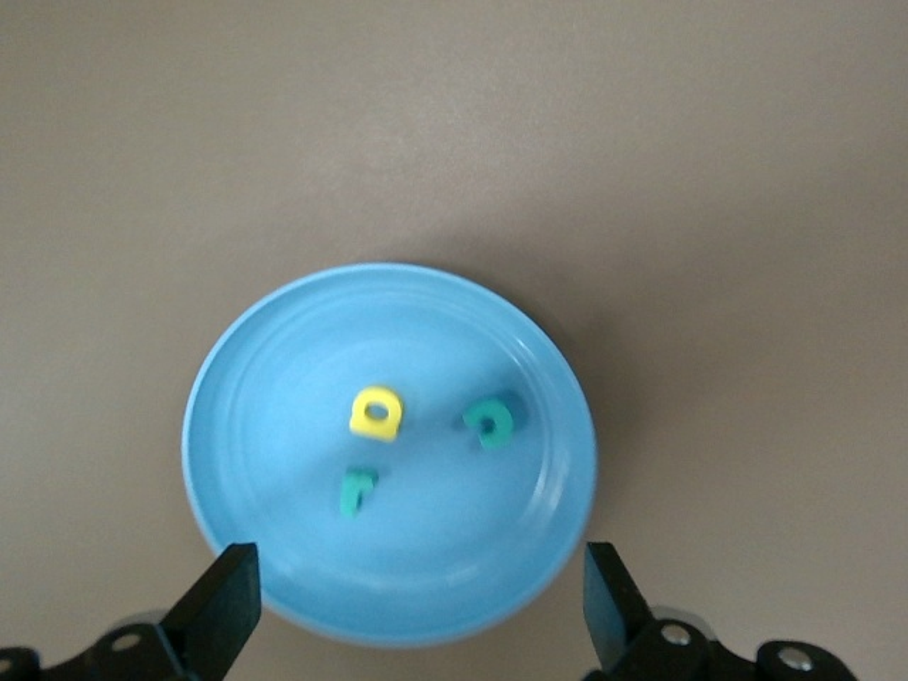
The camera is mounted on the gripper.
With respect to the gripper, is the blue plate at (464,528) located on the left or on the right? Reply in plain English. Easy: right.
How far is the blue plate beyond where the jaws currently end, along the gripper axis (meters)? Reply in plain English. Roughly 0.12 m ahead of the tips.
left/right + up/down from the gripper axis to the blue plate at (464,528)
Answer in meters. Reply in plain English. The gripper should go 0.01 m to the right and 0.04 m down.
